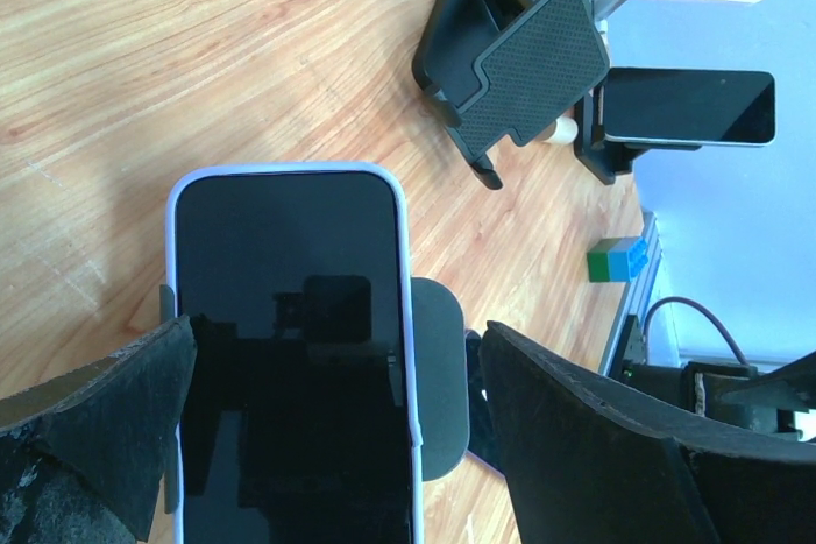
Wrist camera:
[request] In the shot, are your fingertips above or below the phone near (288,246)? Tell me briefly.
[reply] In the shot, the fingertips are below the phone near (288,246).
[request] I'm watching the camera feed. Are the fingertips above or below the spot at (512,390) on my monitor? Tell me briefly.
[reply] The fingertips appear above the spot at (512,390) in the image.
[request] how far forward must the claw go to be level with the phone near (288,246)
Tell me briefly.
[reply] The phone near (288,246) is 2.0 cm ahead.
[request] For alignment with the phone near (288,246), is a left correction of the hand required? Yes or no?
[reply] yes
